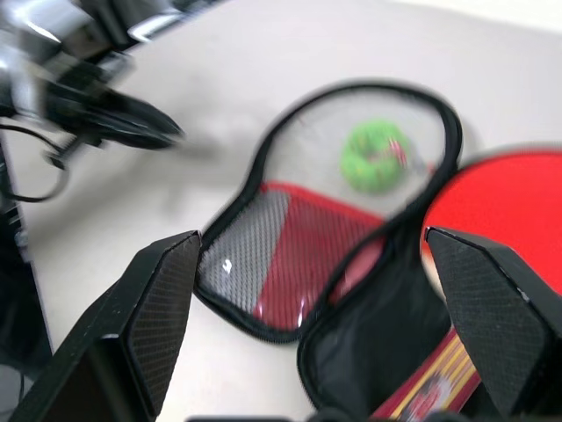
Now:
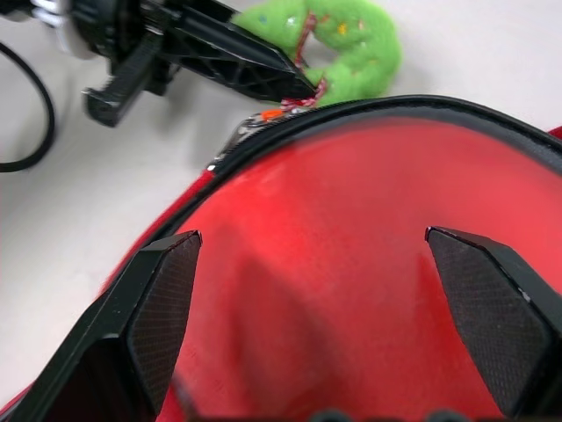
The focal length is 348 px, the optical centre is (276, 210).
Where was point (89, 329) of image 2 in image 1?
on the gripper
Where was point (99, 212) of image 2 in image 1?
[165, 235]
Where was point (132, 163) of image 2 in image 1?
[183, 208]
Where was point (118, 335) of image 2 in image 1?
on the gripper
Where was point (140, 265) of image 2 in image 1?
on the gripper
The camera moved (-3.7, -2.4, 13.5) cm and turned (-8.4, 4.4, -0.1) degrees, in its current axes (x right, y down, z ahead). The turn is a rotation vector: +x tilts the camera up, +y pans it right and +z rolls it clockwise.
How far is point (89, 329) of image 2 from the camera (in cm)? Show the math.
Match in image 1: it moves with the camera, so can't triangulate
Depth ≈ 6.0 cm
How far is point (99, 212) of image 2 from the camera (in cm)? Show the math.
Match in image 1: (165, 235)
Lens distortion: small
Corrected for the turn = (165, 235) rotated by (8.4, -4.4, 0.1) degrees = (135, 184)
Parallax in x = 135 − 99 = 36 px
Pixels from centre = 135 − 276 = -141 px
Depth = (focal length × move right − pixels from centre × move ahead) / parallax = (348 × (-3.7) − (-141) × 13.5) / 36 = (-1287.6 − (-1903.5)) / 36 = 615.9 / 36 = 17.1 cm
